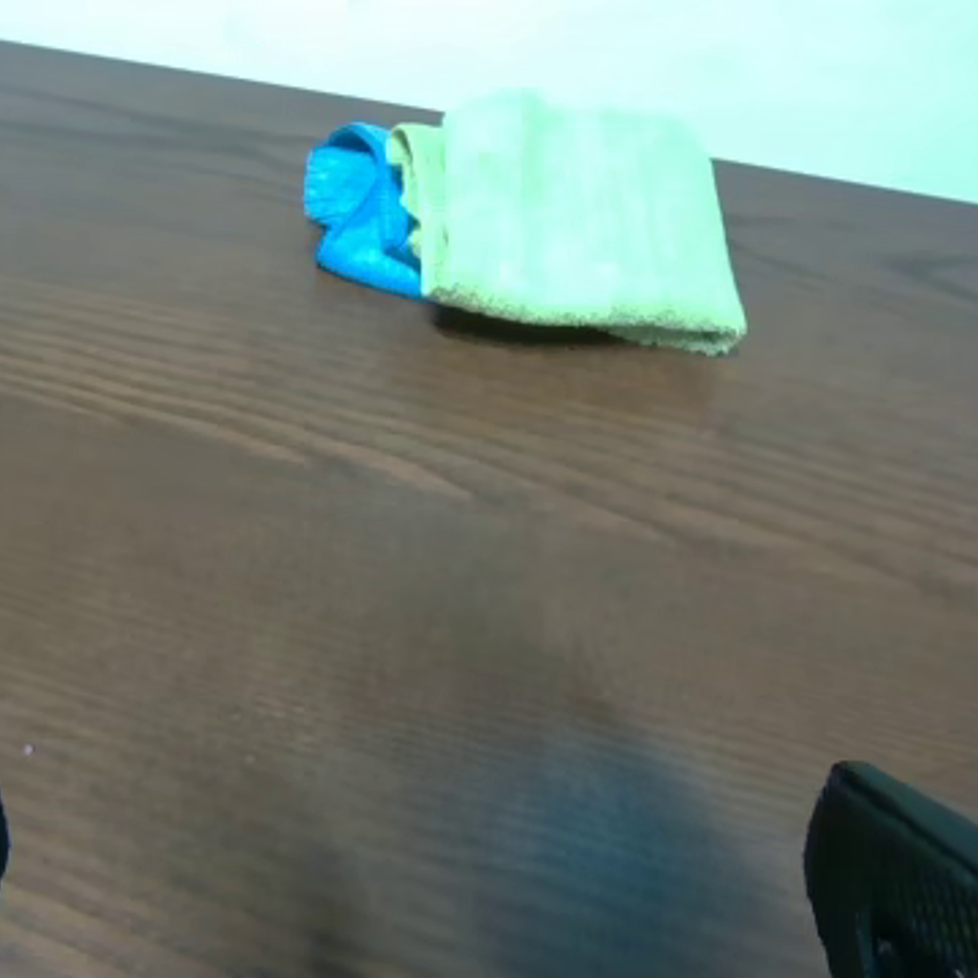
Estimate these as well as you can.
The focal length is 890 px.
[request] my fingertips and the green cloth at (x=582, y=218): how far apart? In m, please.
[reply] 0.332 meters
[request] How far ahead of your fingertips is the blue cloth at (x=359, y=213), counting only the way the gripper faces? In m, please.
[reply] 0.361 meters
[request] In tool terms, how much left/right and up/down until the tool tip points at the blue cloth at (x=359, y=213)? In m, please.
[reply] left by 0.018 meters / up by 0.006 meters
